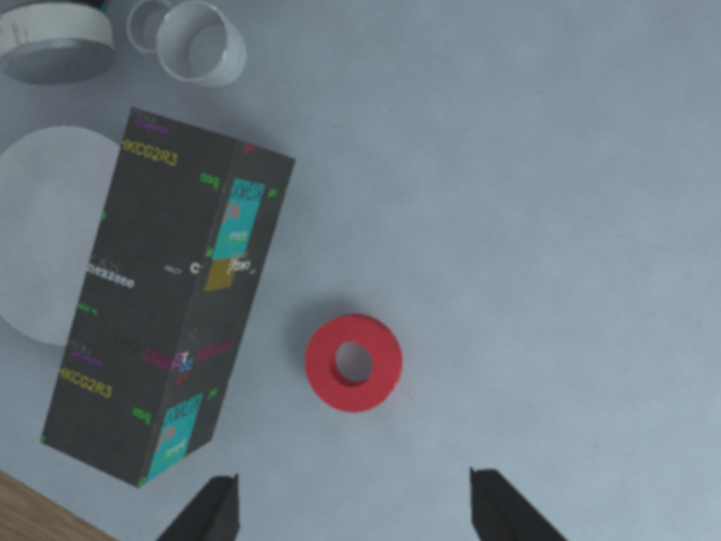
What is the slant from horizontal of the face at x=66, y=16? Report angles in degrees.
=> 49 deg
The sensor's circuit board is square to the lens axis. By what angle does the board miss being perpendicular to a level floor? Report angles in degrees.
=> 76 deg
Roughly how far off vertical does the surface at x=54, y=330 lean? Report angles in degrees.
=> 63 deg
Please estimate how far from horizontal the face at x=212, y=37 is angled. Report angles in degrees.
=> 0 deg
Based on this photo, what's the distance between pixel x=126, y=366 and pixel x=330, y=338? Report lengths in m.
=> 0.140 meters
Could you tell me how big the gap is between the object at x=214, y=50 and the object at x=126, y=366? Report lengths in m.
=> 0.030 meters
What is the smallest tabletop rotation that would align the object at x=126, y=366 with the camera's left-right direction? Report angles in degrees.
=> 72 deg
